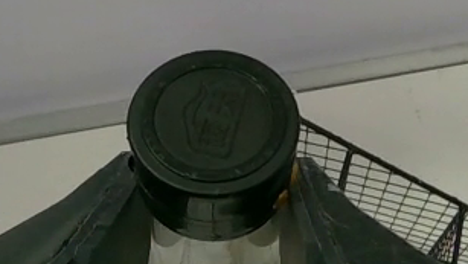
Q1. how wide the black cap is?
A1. 0.029 meters.

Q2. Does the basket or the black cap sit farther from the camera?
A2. The basket.

